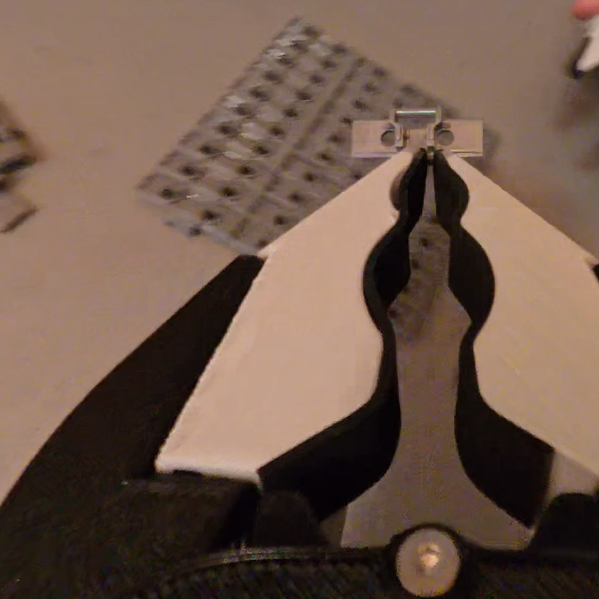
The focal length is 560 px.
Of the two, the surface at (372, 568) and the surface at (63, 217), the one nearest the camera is the surface at (372, 568).
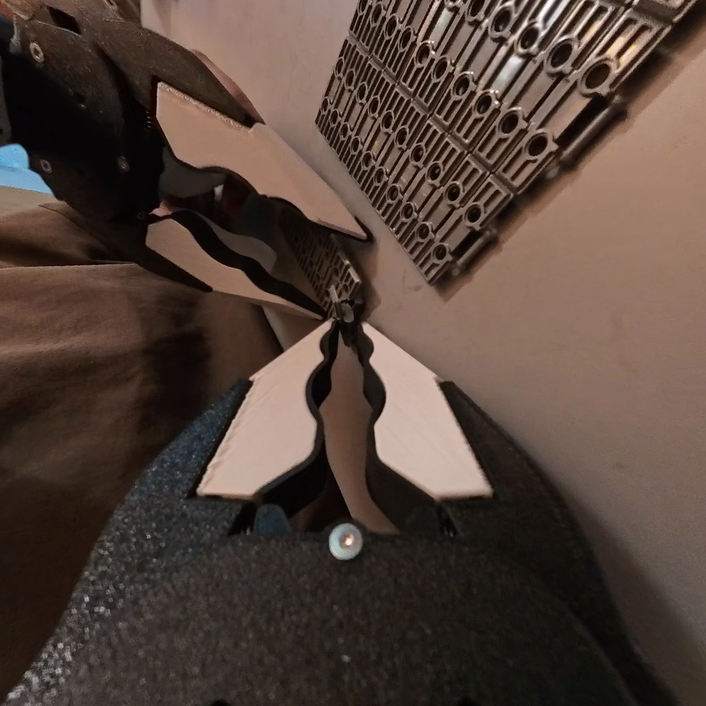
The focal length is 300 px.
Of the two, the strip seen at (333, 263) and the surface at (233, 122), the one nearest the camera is the surface at (233, 122).
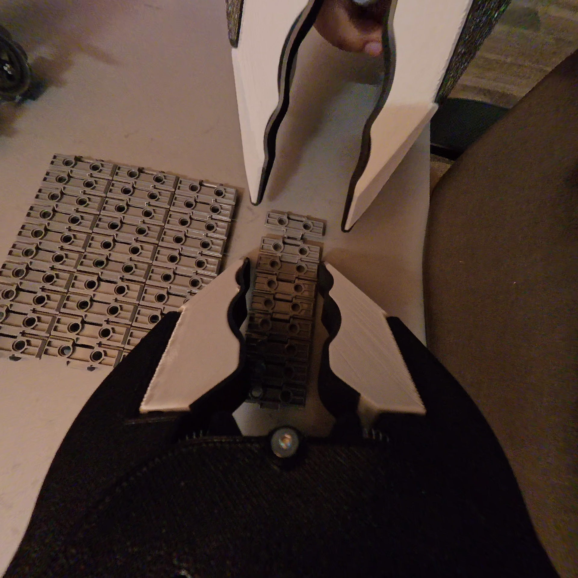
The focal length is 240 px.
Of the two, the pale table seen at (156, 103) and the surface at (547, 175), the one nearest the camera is the surface at (547, 175).
